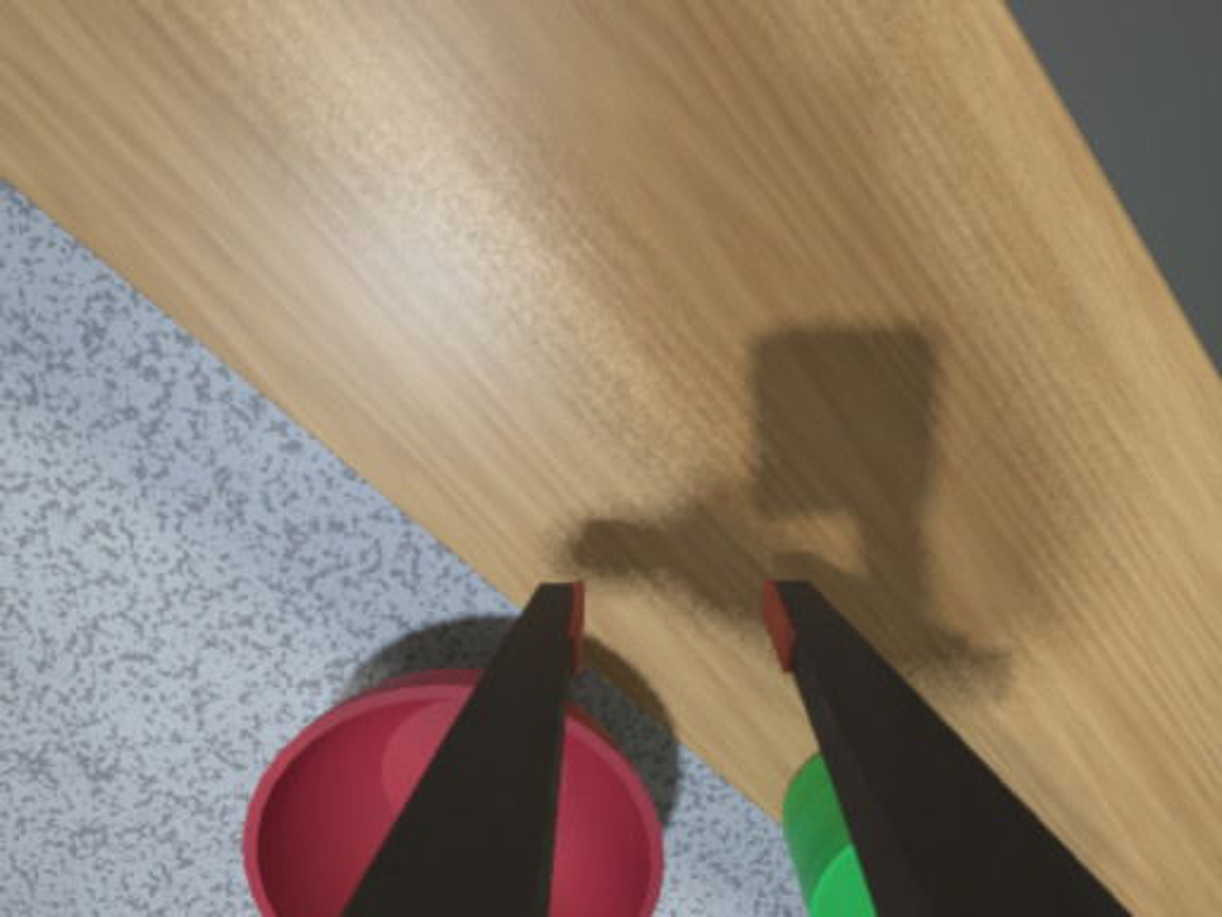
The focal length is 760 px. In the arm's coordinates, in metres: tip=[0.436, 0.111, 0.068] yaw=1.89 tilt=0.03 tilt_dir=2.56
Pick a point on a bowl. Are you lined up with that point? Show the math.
Bowl: at (373, 774)
Going straight down, the gripper lands at: (658, 525)
Gap right in the picture ≈ -0.072 m
Gap up in the picture ≈ -0.064 m
Picture right, in the arm's axes = (cos(yaw), sin(yaw)) = (cos(1.89), sin(1.89)) = (-0.314, 0.949)
Picture up, in the arm's axes = (-sin(yaw), cos(yaw)) = (-0.949, -0.314)
Move = gap right * picture right + gap up * picture up = -0.072 * (-0.314, 0.949) + (-0.064) * (-0.949, -0.314) = (0.083, -0.048) m
Target = tip + move = (0.436, 0.111) + (0.083, -0.048) = (0.519, 0.063) m
Distance to move = sqrt(0.083^2 + (-0.048)^2) = 0.096 m
Lined up (within 0.02 m)? 0.096 >= 0.02, so no
